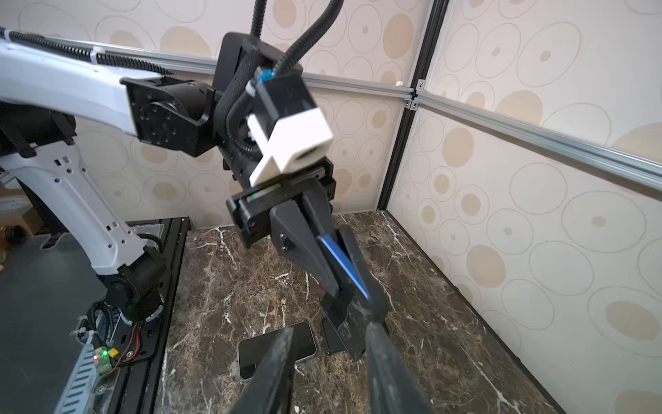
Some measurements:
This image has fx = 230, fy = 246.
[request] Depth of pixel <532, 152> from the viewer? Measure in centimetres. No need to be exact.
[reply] It's 50 cm away.
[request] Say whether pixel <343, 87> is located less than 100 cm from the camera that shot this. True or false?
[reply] True.
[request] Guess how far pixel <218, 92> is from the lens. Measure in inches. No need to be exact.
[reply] Approximately 9 in.
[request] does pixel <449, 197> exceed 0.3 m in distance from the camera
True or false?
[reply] True.
